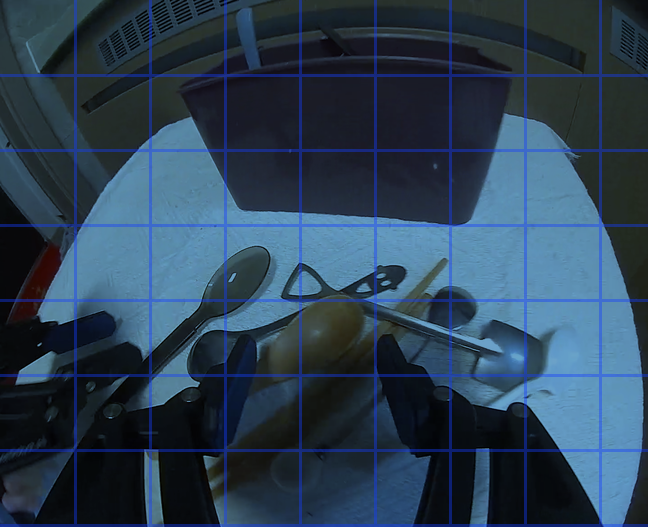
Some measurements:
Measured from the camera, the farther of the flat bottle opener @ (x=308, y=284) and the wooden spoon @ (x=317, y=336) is the flat bottle opener.
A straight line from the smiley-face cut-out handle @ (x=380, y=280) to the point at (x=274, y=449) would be 11 cm long.
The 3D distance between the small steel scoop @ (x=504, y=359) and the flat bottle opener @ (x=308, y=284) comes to 12 cm.
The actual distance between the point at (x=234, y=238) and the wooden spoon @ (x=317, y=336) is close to 10 cm.
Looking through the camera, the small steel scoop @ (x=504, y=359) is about 11 cm away.
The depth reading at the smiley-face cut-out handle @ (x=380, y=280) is 15 cm.
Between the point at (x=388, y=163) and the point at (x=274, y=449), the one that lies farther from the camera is the point at (x=388, y=163).
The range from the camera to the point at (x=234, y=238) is 19 cm.
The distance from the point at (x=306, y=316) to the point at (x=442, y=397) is 8 cm.
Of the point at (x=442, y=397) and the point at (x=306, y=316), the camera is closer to the point at (x=442, y=397).
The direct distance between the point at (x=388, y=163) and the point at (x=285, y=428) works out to 15 cm.
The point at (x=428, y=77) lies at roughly 10 cm from the camera.
